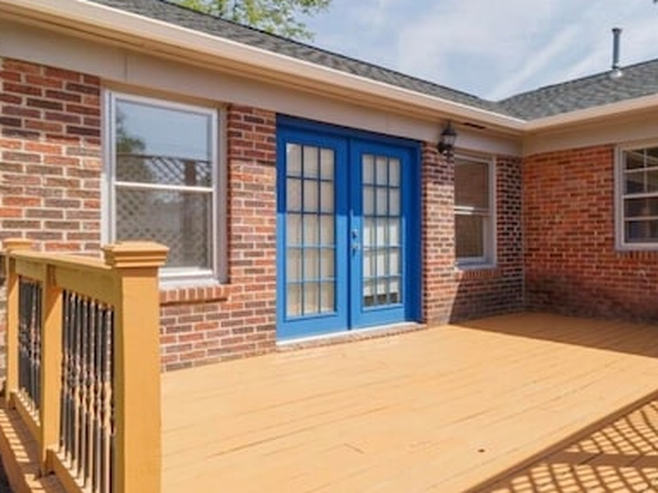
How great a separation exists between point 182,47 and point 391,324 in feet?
11.5

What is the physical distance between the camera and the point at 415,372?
4.09 m

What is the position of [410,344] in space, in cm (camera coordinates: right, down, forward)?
(84, 99, 515)

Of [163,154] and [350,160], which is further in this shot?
[350,160]

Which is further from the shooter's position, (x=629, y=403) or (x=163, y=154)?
(x=163, y=154)

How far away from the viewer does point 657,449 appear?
2.40 m

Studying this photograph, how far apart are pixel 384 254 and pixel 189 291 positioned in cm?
231

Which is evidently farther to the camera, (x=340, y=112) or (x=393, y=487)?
(x=340, y=112)

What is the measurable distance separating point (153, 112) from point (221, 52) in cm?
75

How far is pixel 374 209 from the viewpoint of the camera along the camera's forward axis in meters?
5.82

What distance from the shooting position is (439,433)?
2.78 m

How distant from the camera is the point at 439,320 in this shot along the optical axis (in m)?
6.15

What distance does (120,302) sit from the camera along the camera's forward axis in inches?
59.6

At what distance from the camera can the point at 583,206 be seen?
6.41 metres

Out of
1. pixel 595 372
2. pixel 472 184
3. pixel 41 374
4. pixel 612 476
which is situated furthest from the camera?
pixel 472 184

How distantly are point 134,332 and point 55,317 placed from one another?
128 centimetres

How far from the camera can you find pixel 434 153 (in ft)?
20.1

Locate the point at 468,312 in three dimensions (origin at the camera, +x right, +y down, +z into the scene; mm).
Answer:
(1806, 848, 6439)

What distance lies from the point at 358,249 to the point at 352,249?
102 mm

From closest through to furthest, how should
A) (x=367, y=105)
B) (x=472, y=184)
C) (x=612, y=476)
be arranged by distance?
1. (x=612, y=476)
2. (x=367, y=105)
3. (x=472, y=184)

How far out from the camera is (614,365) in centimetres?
400

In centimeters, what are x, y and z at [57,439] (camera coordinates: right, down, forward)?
(-117, 85, 252)

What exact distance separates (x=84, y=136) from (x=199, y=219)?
3.51 ft
